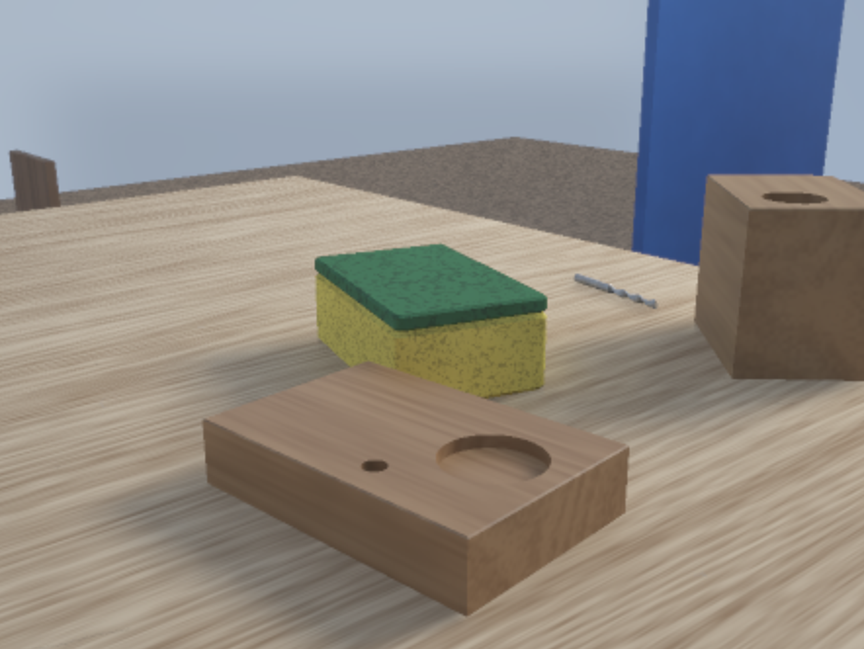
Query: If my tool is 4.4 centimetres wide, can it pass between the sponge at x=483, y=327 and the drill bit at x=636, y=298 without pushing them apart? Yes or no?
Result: Yes
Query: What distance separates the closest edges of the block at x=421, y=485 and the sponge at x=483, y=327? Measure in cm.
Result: 0.8
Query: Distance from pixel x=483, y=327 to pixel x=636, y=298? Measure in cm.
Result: 14.8
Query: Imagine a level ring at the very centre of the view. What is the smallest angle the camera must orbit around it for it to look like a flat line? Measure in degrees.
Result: 18
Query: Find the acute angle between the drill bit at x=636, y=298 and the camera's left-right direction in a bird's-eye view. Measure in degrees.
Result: 59
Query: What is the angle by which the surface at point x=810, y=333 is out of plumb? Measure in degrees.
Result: 0
